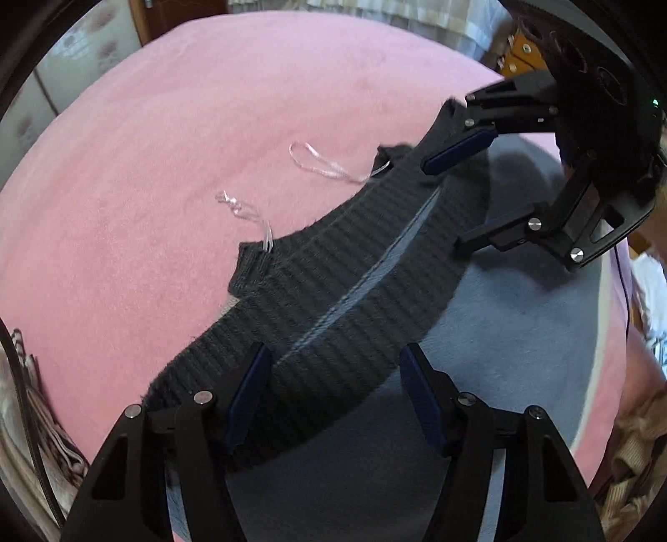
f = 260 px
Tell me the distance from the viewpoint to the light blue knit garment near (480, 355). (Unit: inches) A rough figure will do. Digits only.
5
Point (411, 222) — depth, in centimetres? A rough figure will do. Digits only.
16
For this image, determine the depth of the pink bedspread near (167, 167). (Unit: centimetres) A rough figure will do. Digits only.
19
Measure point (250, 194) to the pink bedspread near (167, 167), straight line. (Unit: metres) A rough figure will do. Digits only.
0.11
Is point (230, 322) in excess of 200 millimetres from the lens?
No.
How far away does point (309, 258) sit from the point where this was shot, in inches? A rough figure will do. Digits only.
6
